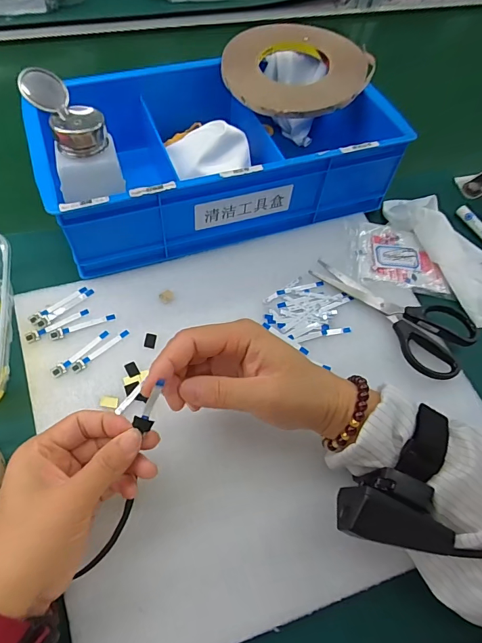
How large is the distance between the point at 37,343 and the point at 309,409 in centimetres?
24.9

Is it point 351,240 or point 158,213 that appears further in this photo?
point 351,240

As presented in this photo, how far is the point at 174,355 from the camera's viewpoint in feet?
0.804

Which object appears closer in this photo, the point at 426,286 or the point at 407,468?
the point at 407,468

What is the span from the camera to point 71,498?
0.222 m

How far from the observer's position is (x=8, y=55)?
0.679m

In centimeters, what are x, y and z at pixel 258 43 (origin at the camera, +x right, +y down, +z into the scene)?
(1.7, -30.7, 48.2)

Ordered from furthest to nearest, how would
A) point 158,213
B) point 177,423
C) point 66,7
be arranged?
point 66,7 > point 158,213 > point 177,423

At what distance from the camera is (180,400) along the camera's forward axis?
0.253m

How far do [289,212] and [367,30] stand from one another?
55.9 centimetres

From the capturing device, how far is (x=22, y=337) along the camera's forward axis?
35.0cm

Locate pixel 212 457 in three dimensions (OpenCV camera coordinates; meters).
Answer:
(-0.024, 0.114, 0.319)

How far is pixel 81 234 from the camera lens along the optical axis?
353 mm

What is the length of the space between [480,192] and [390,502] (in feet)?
1.383

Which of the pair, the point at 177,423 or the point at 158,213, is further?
the point at 158,213

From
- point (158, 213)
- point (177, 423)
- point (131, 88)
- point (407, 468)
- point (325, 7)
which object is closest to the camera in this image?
point (407, 468)

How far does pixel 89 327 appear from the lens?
14.37 inches

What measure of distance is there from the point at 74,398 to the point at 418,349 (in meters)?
0.312

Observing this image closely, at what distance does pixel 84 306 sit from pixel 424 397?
32.5cm

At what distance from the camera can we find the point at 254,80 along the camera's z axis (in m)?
0.461

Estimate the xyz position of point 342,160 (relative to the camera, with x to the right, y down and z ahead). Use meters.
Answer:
(0.095, -0.150, 0.401)

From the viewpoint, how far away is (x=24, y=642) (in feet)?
0.654

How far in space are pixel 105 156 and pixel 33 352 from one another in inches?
7.03
